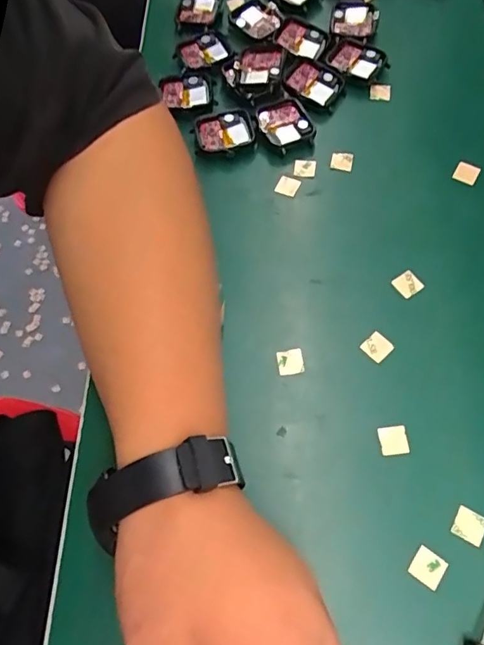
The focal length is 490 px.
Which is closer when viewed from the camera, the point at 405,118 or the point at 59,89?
the point at 59,89

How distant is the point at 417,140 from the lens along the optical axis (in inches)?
14.59

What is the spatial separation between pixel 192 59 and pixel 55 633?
0.41m

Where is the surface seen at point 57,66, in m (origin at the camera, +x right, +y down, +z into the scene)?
(-0.091, -0.126, 0.245)

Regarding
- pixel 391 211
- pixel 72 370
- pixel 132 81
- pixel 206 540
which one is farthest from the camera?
pixel 72 370

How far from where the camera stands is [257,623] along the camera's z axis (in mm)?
182

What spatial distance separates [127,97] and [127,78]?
11 millimetres

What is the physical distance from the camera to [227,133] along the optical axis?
0.37 metres

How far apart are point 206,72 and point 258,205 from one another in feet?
0.44

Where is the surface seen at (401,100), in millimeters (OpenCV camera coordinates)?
(124, -172, 381)

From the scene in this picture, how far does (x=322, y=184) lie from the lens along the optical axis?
36.3cm

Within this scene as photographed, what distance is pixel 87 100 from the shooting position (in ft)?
0.86

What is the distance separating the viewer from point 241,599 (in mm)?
187

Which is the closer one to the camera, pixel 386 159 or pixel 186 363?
pixel 186 363

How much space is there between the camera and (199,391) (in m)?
0.26

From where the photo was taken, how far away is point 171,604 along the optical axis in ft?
0.61

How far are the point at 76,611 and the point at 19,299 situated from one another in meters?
1.00

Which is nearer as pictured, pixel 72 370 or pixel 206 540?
pixel 206 540

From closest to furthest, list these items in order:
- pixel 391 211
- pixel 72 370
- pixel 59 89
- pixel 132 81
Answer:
pixel 59 89 → pixel 132 81 → pixel 391 211 → pixel 72 370

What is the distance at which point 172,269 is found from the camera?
26.1 centimetres

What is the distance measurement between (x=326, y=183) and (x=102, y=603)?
0.993 feet

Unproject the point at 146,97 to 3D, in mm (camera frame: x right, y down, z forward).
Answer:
(-55, -129, 284)

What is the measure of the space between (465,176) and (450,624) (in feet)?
0.92
